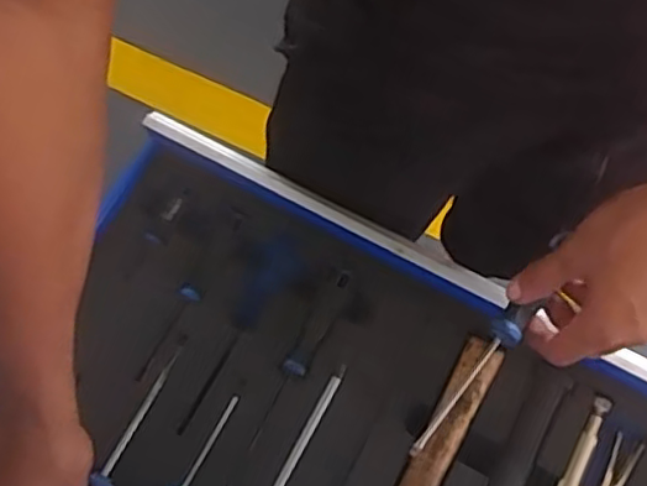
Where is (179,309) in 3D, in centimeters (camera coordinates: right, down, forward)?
(-12.3, 5.8, 65.9)

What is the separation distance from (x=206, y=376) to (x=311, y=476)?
0.120 meters

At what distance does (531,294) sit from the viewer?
500mm

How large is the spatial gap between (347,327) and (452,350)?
9.2 cm

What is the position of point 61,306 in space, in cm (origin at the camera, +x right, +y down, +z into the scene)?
(-15.1, 3.7, 44.6)

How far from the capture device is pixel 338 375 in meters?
0.635

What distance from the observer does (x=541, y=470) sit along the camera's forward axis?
609 millimetres

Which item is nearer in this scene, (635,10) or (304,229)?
(635,10)

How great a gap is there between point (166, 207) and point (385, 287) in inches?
8.20

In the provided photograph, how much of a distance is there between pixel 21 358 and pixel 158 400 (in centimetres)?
20.3

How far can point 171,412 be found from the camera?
2.052 feet

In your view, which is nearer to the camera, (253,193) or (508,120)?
(508,120)

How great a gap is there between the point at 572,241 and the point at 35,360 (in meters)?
0.325

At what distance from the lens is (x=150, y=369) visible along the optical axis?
638 mm

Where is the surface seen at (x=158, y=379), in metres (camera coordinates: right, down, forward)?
(-0.137, 0.114, 0.635)

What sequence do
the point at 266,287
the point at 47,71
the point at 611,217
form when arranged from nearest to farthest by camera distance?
the point at 47,71
the point at 611,217
the point at 266,287

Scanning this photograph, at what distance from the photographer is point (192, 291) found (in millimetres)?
656

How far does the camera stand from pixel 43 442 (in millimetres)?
477

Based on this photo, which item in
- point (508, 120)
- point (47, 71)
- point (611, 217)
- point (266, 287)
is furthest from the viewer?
point (266, 287)

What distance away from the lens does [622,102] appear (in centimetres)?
49.4

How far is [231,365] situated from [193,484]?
0.324ft

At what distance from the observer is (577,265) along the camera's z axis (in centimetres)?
45.2

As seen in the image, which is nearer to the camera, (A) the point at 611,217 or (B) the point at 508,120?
(A) the point at 611,217
